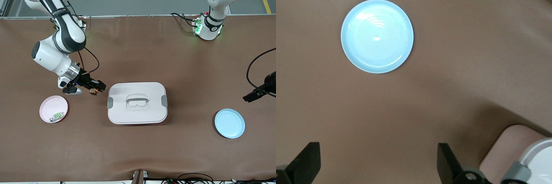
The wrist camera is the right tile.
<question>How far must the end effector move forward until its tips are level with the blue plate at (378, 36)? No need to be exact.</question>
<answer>14 inches</answer>
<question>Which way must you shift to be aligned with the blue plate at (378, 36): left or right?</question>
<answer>left</answer>
